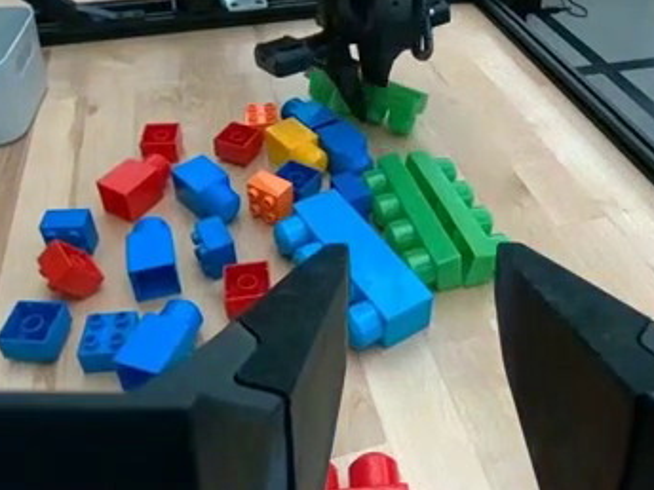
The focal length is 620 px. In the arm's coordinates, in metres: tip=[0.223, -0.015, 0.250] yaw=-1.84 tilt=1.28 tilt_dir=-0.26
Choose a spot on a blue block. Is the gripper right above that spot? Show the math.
Blue block: at (31, 337)
Where the gripper would land: below the image
Gap right in the image ≈ -0.225 m
Gap up in the image ≈ 0.162 m
Image right, in the arm's axes = (cos(yaw), sin(yaw)) = (cos(-1.84), sin(-1.84)) = (-0.266, -0.964)
Image up, in the arm's axes = (-sin(yaw), cos(yaw)) = (0.964, -0.266)
Move = gap right × image right + gap up × image up = -0.225 × (-0.266, -0.964) + 0.162 × (0.964, -0.266) = (0.216, 0.174) m
Goal = tip + move = (0.223, -0.015) + (0.216, 0.174) = (0.439, 0.159) m
Length of the move = √(0.216² + 0.174²) = 0.277 m
Lined up (within 0.02 m)? 0.277 ≥ 0.02, so no
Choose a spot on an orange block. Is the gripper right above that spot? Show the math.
Orange block: at (269, 190)
Where the gripper would land: below the image
Gap right in the image ≈ -0.090 m
Gap up in the image ≈ 0.292 m
Image right, in the arm's axes = (cos(yaw), sin(yaw)) = (cos(-1.84), sin(-1.84)) = (-0.266, -0.964)
Image up, in the arm's axes = (-sin(yaw), cos(yaw)) = (0.964, -0.266)
Move = gap right × image right + gap up × image up = -0.090 × (-0.266, -0.964) + 0.292 × (0.964, -0.266) = (0.305, 0.009) m
Goal = tip + move = (0.223, -0.015) + (0.305, 0.009) = (0.528, -0.006) m
Length of the move = √(0.305² + 0.009²) = 0.305 m
Lined up (within 0.02 m)? 0.305 ≥ 0.02, so no
